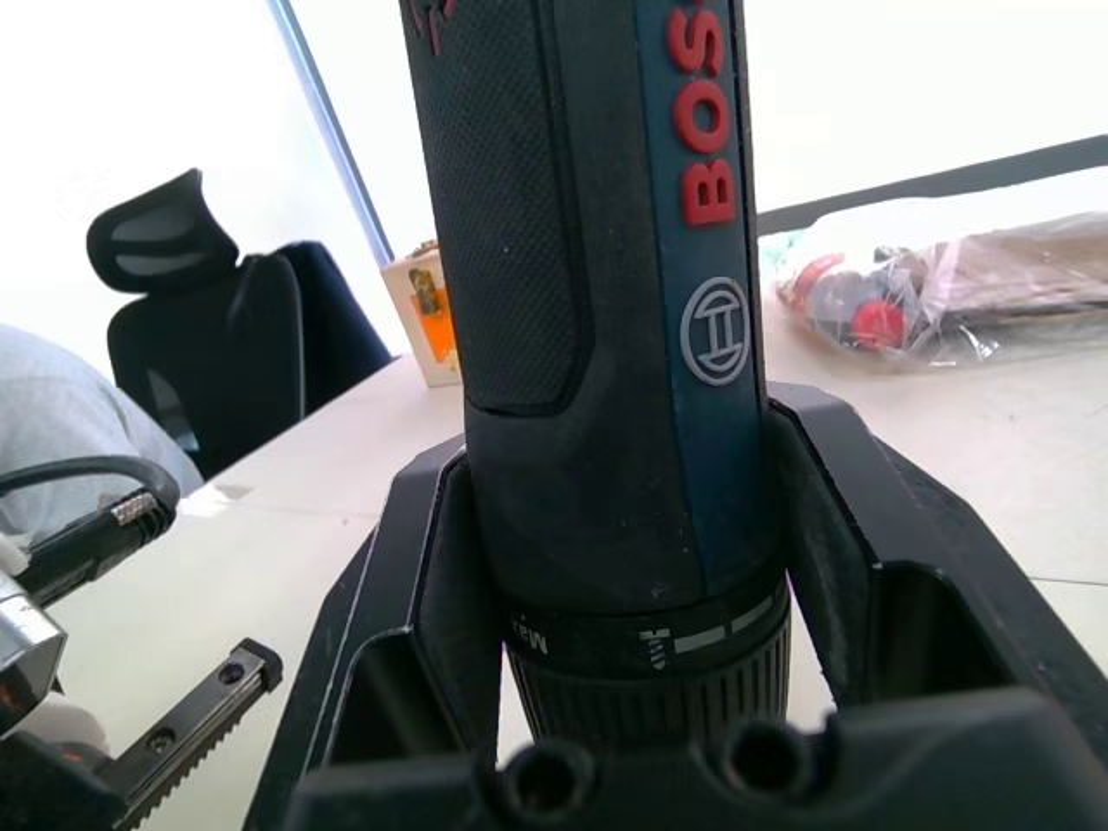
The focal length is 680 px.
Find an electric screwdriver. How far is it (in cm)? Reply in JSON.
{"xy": [586, 122], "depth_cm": 6.0}
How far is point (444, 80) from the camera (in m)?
0.064
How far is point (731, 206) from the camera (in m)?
0.067
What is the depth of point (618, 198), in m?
0.061
